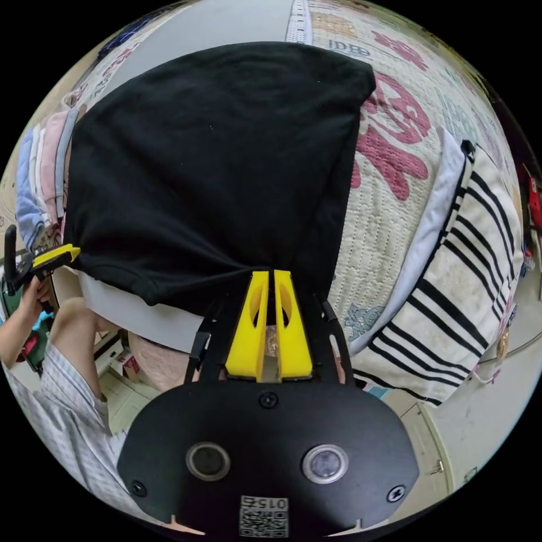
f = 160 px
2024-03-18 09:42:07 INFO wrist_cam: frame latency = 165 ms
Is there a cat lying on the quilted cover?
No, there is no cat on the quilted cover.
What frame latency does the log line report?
The log line reports a frame latency of 165 ms.
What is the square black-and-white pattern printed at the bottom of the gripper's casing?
A QR code
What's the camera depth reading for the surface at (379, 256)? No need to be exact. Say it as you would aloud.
Twenty-two centimetres
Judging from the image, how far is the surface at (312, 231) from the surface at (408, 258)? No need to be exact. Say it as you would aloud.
Seventeen centimetres
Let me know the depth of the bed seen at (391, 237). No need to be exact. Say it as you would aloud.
Twenty-one centimetres
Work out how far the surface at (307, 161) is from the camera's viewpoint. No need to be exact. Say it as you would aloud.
Nineteen centimetres
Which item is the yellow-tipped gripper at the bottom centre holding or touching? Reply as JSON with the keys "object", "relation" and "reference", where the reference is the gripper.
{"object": "black cloth", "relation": "next to", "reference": "yellow-tipped gripper"}
